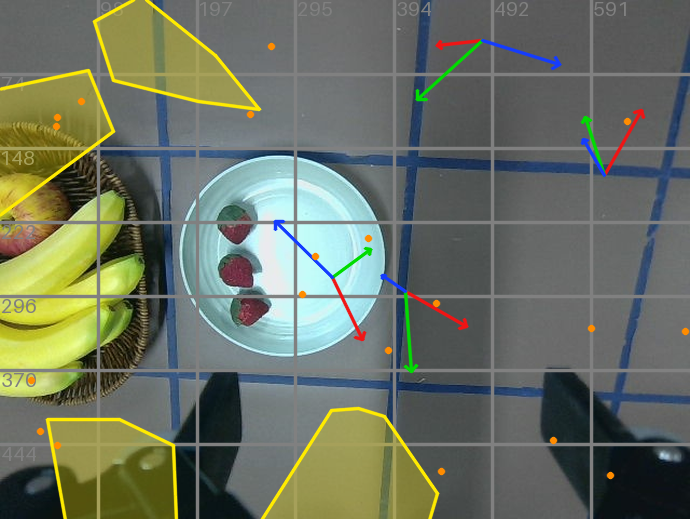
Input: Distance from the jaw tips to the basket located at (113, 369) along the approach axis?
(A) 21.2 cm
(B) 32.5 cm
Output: B
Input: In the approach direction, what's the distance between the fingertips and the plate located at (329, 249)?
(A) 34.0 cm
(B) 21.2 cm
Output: A
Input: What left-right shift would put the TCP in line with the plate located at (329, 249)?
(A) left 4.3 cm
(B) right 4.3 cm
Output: A
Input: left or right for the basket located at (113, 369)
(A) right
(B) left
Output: B
